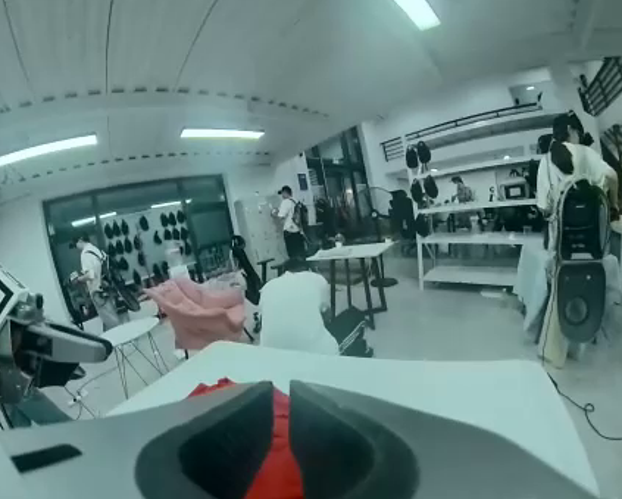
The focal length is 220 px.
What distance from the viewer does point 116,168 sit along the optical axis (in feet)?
9.62

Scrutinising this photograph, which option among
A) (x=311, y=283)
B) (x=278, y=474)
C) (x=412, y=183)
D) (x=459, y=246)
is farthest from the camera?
(x=459, y=246)

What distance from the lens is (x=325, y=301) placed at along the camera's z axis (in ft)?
3.83

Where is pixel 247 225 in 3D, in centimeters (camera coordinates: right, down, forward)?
(-121.4, -47.1, 418.2)

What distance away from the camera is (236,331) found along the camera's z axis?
5.480ft

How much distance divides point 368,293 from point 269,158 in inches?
164.46

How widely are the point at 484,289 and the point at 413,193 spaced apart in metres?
1.43

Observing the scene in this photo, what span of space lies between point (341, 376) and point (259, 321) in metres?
2.27

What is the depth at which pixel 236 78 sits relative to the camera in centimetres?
212.1

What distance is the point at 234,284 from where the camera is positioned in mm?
3839

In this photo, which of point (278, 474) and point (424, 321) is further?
point (424, 321)

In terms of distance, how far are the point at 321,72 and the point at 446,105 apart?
21.975ft

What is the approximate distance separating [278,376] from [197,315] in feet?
4.36

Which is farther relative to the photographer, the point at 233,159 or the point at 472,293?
the point at 233,159

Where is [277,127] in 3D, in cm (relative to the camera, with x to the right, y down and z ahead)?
(-53.7, -212.5, 361.4)

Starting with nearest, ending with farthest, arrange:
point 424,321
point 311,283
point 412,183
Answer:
point 311,283 < point 424,321 < point 412,183

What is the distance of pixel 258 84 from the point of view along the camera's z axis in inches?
92.36

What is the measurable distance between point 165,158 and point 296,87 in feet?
8.80

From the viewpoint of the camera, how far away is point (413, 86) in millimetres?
2826

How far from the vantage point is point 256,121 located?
3259 mm

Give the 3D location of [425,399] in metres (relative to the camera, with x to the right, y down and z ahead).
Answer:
(0.193, 0.234, 0.296)

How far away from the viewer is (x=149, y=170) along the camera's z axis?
11.105 ft

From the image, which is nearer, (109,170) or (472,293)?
(472,293)
